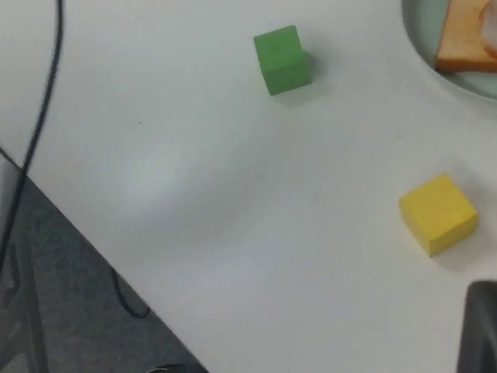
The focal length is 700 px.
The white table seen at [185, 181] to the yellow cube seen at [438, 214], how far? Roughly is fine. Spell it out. twenty centimetres
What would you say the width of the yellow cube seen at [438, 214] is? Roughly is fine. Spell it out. four centimetres
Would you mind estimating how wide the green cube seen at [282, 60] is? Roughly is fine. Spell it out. four centimetres
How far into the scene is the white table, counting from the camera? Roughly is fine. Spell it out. fifty-five centimetres
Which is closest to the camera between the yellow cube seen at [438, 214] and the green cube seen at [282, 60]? the yellow cube
